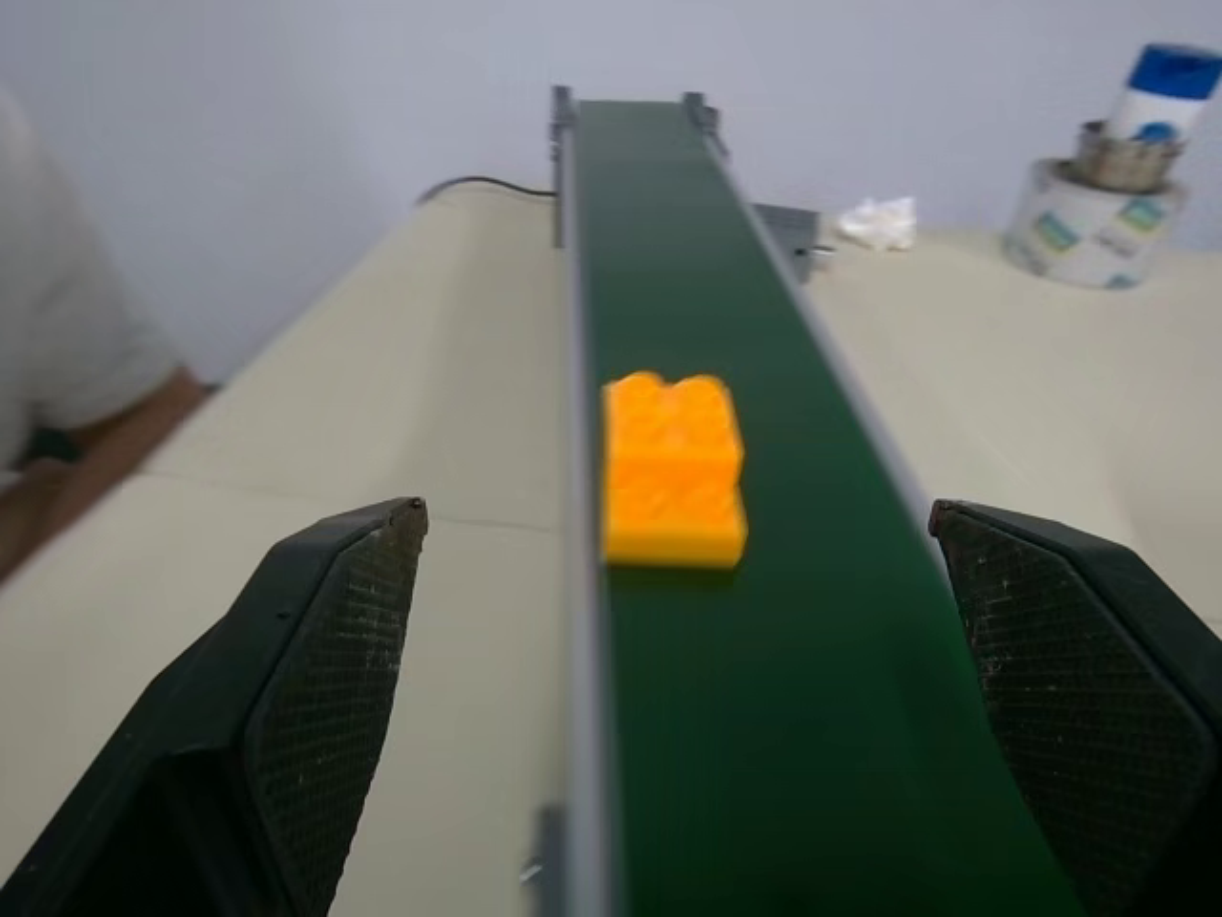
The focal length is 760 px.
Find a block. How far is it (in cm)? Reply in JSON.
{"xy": [673, 459], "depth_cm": 16.3}
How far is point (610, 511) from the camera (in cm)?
16.3
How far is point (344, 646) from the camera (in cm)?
7.4
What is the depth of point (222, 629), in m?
0.066
